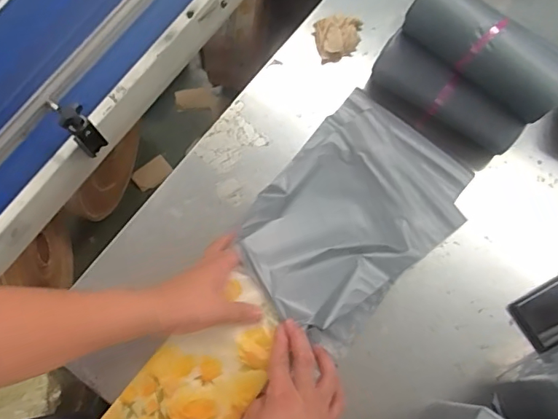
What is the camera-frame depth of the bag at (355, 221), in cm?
66.7
